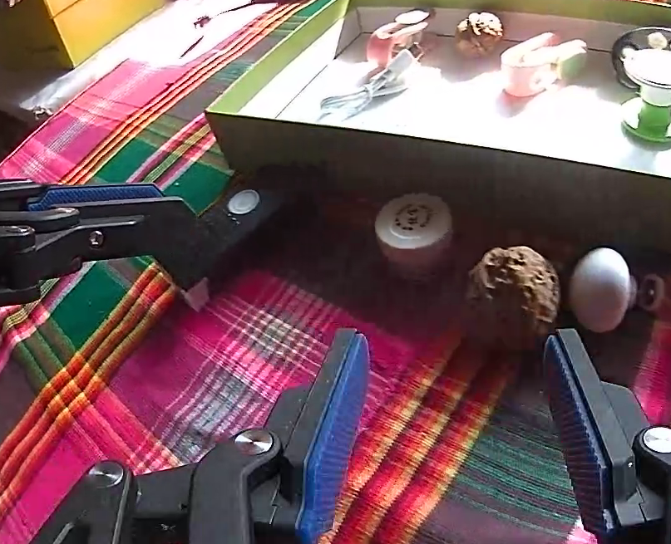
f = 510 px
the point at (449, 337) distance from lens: 6.4 inches
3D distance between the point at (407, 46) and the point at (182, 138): 5.7 inches
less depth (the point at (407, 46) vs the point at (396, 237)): The point at (396, 237)
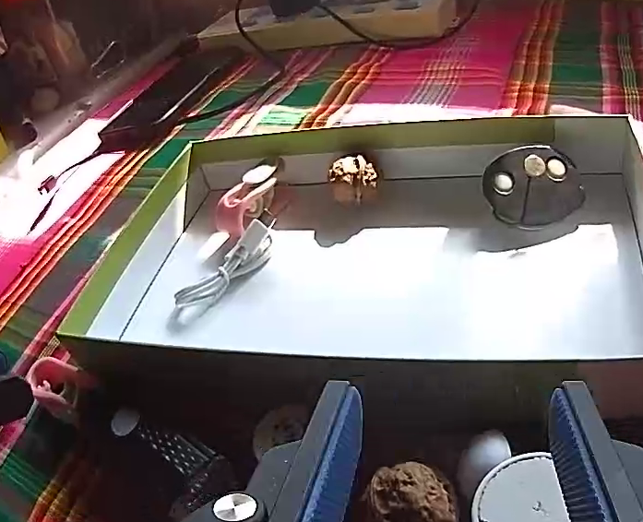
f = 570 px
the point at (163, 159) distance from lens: 15.8 inches
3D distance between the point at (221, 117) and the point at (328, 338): 10.1 inches
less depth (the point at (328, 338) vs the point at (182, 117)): The point at (328, 338)
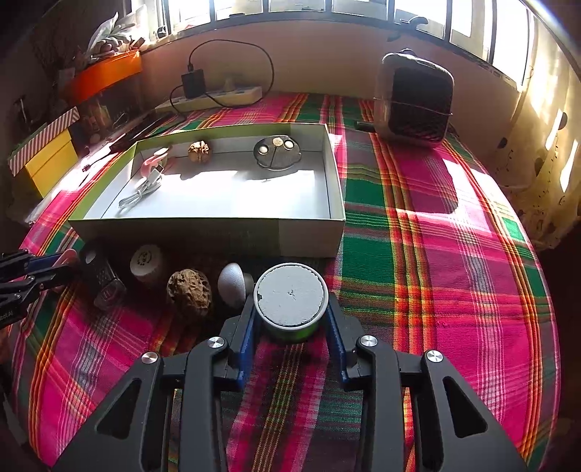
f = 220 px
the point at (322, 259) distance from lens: 5.8 inches
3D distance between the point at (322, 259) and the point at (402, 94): 9.4 inches
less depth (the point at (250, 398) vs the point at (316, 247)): The point at (250, 398)
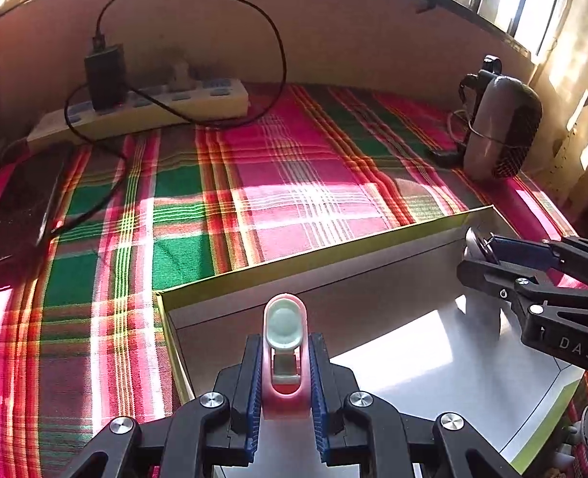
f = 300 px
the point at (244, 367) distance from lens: 3.5 inches
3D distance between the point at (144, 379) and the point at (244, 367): 2.6 inches
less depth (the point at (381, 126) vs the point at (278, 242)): The point at (278, 242)
